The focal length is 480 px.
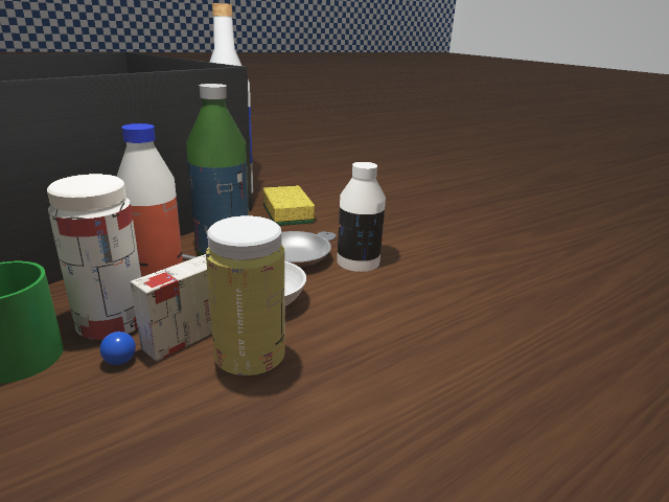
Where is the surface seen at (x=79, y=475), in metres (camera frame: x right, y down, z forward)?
(-0.173, 0.152, 0.327)

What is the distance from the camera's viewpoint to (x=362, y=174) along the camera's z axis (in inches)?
22.42

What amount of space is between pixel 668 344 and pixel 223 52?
706 millimetres

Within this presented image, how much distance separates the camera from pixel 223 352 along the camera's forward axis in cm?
41.3

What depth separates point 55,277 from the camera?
554 mm

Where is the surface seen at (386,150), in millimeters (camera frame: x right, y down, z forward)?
(129, -251, 1198)

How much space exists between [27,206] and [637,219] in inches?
35.46

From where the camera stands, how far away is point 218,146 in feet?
1.789

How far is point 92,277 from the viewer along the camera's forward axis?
16.75 inches

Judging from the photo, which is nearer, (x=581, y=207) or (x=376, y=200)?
(x=376, y=200)

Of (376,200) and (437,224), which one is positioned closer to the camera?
(376,200)

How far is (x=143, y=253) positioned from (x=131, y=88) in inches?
7.98

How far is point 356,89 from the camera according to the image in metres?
2.239

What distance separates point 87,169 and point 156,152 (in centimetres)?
11.5

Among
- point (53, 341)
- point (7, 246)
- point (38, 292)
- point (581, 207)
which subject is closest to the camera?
point (38, 292)

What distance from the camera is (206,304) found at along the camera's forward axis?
0.460m

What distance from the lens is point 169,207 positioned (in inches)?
19.86

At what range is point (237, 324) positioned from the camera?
1.292ft

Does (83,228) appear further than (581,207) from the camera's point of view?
No

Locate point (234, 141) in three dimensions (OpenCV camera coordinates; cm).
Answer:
(-11.5, -12.6, 55.6)

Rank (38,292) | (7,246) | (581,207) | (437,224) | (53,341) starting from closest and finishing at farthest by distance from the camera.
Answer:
(38,292) < (53,341) < (7,246) < (437,224) < (581,207)

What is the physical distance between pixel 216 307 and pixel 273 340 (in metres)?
0.056

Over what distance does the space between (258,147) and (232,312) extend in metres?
0.835
